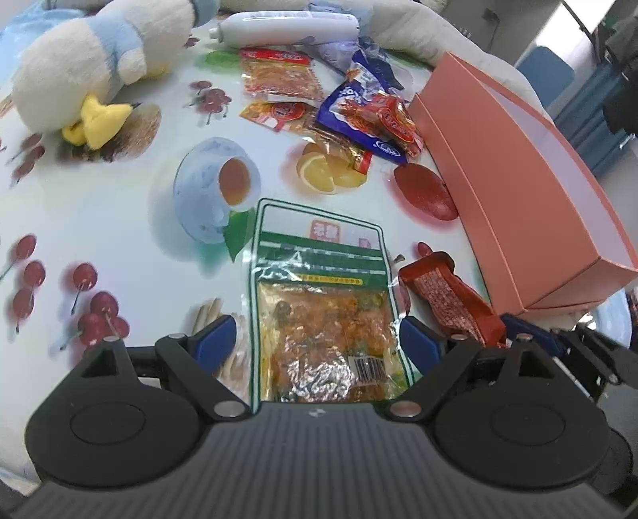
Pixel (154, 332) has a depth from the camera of 5.6in.
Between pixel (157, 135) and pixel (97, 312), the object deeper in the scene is pixel (157, 135).
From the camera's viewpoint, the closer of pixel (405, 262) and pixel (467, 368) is pixel (467, 368).
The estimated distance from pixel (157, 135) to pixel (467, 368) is 10.8in.
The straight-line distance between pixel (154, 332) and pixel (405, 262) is 7.5in.
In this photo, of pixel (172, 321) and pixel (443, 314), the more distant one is pixel (443, 314).
